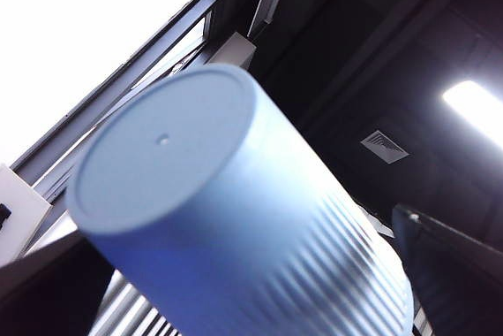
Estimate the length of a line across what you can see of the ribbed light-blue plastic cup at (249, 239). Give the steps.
Physical size ≈ 5.7 cm
Edges: (162, 313), (330, 172)
Apparent size = sqrt((330 - 162)^2 + (313 - 172)^2) = 219 px
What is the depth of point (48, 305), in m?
0.083
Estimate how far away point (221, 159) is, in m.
0.088
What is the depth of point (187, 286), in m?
0.093
